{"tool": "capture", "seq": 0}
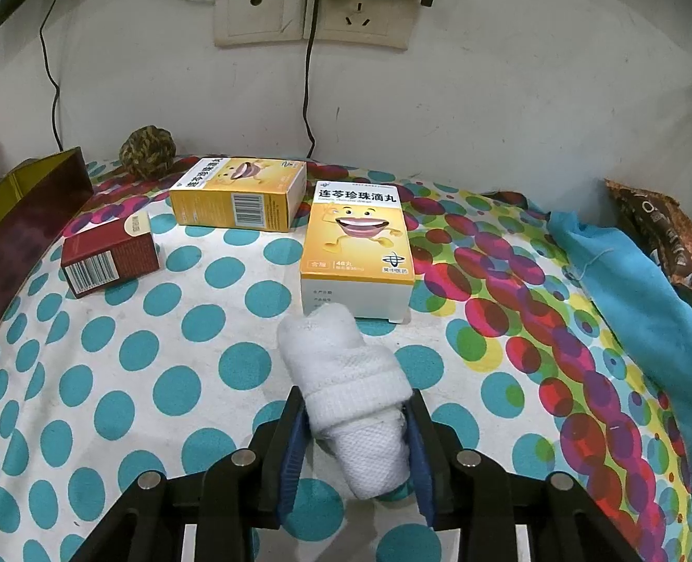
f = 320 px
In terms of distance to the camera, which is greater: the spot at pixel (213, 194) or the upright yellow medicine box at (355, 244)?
spot at pixel (213, 194)
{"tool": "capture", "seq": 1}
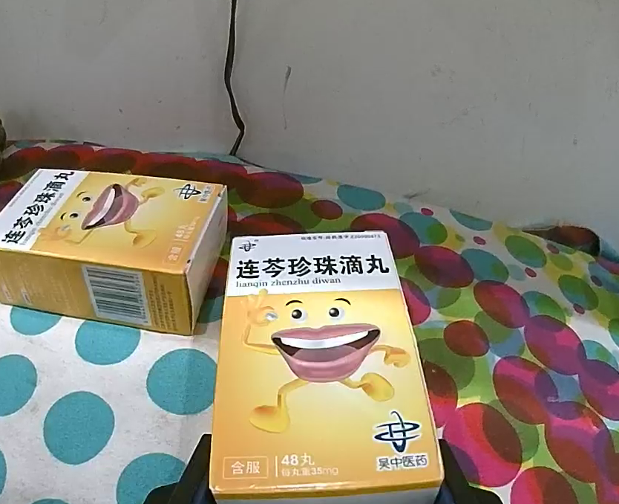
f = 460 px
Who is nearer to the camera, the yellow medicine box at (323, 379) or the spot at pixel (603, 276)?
yellow medicine box at (323, 379)
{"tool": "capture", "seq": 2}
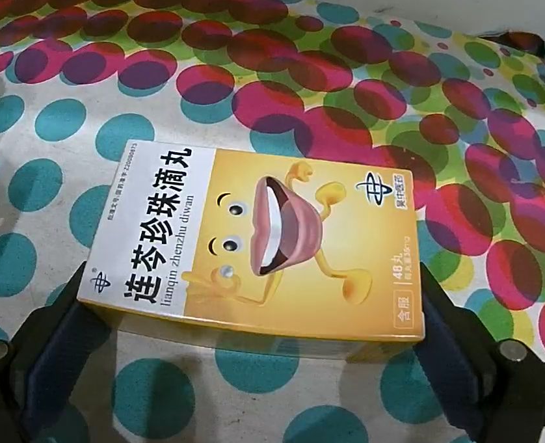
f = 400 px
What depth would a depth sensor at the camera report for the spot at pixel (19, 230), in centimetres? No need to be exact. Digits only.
12
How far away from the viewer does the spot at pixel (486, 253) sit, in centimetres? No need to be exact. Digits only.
13
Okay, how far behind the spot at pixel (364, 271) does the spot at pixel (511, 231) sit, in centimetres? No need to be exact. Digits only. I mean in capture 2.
4
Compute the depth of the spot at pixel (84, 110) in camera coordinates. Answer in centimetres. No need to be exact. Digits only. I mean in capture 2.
15
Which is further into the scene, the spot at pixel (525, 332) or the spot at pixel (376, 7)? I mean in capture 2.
spot at pixel (376, 7)
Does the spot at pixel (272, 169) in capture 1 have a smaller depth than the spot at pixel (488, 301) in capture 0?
Nope
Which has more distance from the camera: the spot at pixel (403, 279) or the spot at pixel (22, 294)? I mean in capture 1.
spot at pixel (403, 279)
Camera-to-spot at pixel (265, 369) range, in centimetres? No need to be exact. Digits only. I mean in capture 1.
11
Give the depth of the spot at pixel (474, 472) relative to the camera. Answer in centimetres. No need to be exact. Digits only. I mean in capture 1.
12
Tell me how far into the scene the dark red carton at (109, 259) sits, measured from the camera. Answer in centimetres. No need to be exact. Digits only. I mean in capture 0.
15
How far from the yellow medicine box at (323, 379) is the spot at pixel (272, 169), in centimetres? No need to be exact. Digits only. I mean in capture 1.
16
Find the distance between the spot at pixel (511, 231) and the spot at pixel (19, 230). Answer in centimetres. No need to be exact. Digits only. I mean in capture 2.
18
